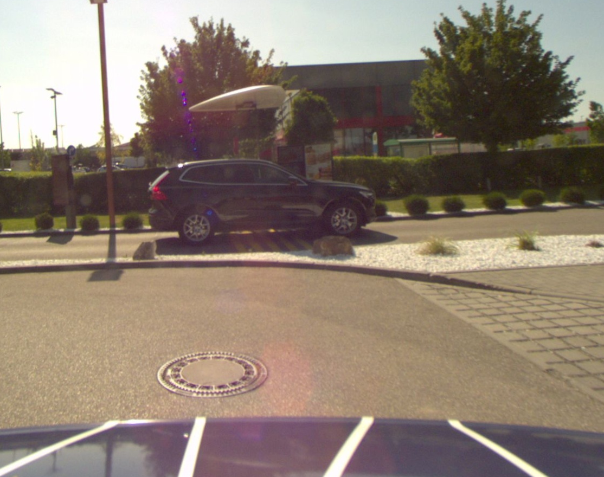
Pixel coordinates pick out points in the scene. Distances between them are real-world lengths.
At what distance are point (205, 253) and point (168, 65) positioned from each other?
387 inches

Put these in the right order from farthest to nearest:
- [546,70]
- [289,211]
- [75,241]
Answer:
1. [546,70]
2. [75,241]
3. [289,211]

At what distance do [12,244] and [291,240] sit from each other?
253 inches

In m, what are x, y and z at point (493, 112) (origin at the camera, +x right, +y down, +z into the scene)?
(6.02, -4.19, 17.31)

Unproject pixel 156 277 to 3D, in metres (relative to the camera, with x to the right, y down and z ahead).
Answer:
(-2.15, 0.57, 7.02)

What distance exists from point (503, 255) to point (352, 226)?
8.86 feet

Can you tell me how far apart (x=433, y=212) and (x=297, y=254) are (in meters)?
6.15

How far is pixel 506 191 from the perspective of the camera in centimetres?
1897

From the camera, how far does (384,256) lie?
27.5 feet

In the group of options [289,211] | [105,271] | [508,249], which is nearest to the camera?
[105,271]

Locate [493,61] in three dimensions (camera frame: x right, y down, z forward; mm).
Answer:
(5789, -5591, 16362)

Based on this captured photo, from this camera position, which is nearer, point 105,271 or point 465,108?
point 105,271

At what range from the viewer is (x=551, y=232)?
1091 cm

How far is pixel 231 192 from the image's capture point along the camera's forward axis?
934 centimetres

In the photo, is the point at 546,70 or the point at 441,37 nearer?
the point at 546,70

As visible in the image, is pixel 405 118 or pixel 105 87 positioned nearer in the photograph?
pixel 105 87

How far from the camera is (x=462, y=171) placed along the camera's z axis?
18564mm

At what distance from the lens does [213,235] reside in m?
9.28

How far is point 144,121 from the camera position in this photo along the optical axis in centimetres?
1498

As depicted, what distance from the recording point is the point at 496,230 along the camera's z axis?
37.4 ft

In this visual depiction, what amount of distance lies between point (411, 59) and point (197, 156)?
45111 millimetres

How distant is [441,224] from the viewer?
12575 millimetres

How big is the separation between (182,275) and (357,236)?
13.6 feet
